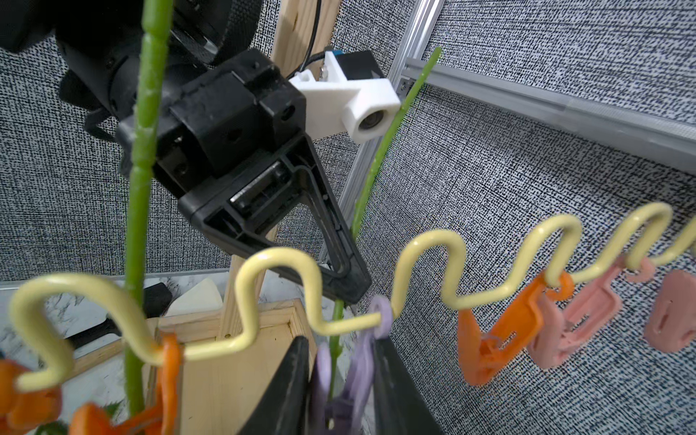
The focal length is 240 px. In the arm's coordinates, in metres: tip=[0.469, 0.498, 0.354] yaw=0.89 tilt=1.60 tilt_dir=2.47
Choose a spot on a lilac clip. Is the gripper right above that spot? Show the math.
Lilac clip: at (363, 367)
Where the gripper would land: (341, 350)
Gap right in the image: about 0.005 m
Gap up in the image: about -0.010 m
Image right, in the arm's axes = (cos(yaw), sin(yaw)) = (cos(0.89), sin(0.89)) = (0.629, 0.777)
Image up, in the arm's axes = (-sin(yaw), cos(yaw)) = (-0.777, 0.629)
Move = gap right * image right + gap up * image up = 0.005 * (0.629, 0.777) + (-0.010) * (-0.777, 0.629) = (0.011, -0.002) m
Target = tip + move = (0.469, 0.498) + (0.011, -0.002) = (0.480, 0.496) m
Length of the move = sqrt(0.011^2 + (-0.002)^2) = 0.011 m
Lined up (within 0.02 m)? 0.011 < 0.02, so yes
